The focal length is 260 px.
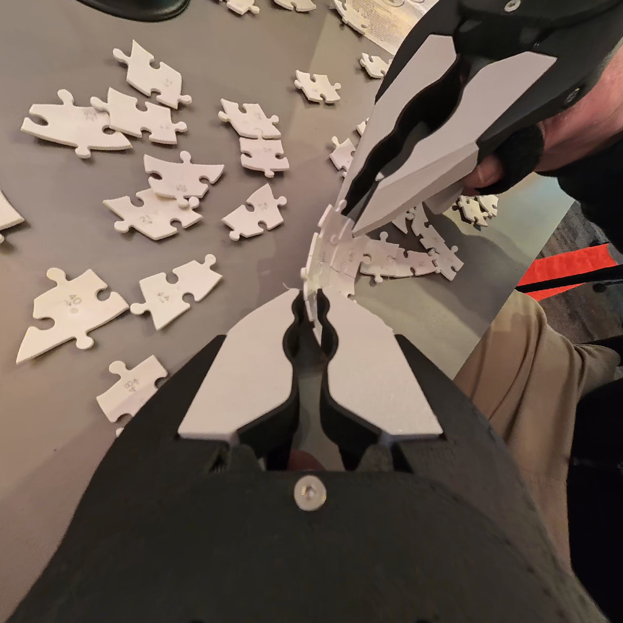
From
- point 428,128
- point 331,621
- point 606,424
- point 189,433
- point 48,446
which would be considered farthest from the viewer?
point 606,424

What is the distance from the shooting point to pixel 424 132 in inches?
5.87

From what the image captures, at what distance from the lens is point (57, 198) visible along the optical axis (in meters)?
0.12

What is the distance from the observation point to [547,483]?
23.1 cm

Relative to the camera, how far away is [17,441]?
98 mm

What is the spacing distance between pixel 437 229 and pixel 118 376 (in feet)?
0.81

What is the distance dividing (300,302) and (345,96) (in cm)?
20.3

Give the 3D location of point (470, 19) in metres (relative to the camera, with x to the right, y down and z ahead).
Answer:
(0.078, -0.142, 0.127)

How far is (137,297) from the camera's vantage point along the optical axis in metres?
0.12

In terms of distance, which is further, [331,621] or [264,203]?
[264,203]

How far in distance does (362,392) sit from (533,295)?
5.576 feet

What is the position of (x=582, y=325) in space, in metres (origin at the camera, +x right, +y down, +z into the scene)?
(1.725, 0.092, 1.663)

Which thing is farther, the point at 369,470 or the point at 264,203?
the point at 264,203

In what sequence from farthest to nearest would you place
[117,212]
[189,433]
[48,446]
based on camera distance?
[117,212], [48,446], [189,433]

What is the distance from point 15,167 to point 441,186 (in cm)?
19.6

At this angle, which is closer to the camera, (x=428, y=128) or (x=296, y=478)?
(x=296, y=478)

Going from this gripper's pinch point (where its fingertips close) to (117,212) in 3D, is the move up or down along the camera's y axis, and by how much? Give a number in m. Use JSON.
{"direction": "up", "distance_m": 0.038}

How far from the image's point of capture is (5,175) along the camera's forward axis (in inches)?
4.50

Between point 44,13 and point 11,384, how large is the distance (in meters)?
0.19

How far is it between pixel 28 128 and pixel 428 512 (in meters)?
0.20

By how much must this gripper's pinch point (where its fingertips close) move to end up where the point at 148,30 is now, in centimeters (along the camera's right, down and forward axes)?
(-9.9, -16.1, 1.6)

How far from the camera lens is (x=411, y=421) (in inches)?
2.58

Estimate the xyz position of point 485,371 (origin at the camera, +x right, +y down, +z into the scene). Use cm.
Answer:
(18.8, 6.5, 28.3)

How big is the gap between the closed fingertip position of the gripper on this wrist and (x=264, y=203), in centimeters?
6.6

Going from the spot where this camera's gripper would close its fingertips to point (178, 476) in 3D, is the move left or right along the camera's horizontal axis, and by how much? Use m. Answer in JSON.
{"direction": "left", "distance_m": 0.028}

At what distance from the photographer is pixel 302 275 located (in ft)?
0.42

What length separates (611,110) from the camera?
0.14 metres
